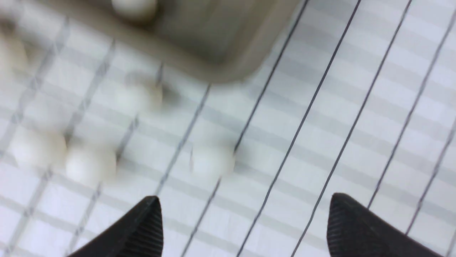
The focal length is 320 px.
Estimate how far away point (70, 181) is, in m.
0.29
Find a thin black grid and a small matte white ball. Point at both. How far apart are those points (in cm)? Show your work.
Thin black grid: at (394, 147), depth ≈ 32.3 cm
Small matte white ball: at (91, 158), depth ≈ 28.9 cm
Gap across the image ≈ 28.7 cm
Depth gap = 32.3 - 28.9 = 3.4 cm
Distance = sqrt(gap across the image^2 + depth gap^2) = sqrt(28.7^2 + 3.4^2) = 28.9 cm
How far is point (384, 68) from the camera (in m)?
0.32
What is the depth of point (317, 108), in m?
0.32
